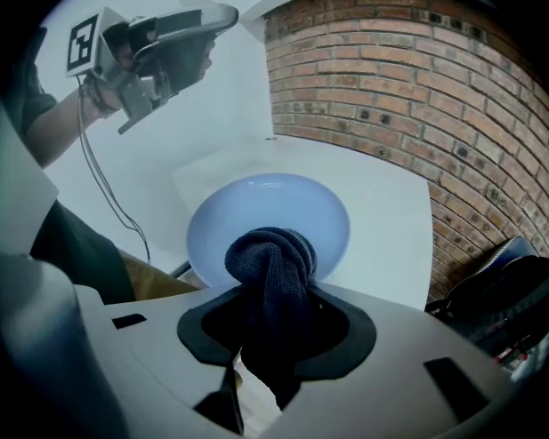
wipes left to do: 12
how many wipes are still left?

there are 12 wipes left to do.

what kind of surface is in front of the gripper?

a white tabletop

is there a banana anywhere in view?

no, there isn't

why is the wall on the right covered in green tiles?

it isn't tiled in green, it's made of reddish-brown bricks.

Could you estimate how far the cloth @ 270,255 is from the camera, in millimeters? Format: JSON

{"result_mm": 89}

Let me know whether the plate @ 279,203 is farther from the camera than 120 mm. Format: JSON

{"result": true}

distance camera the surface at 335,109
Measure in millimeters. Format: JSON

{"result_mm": 414}

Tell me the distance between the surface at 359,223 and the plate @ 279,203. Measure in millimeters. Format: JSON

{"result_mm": 148}

